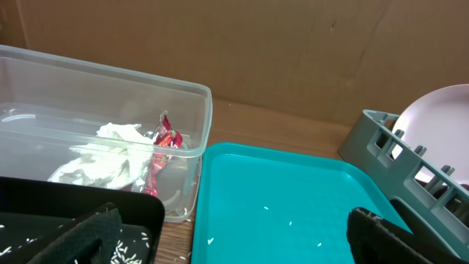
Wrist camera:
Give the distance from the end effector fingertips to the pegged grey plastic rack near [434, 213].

361 millimeters, roughly.

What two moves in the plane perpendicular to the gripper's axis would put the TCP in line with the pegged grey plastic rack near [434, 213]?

It's 271 millimeters right and 168 millimeters down in the gripper's frame.

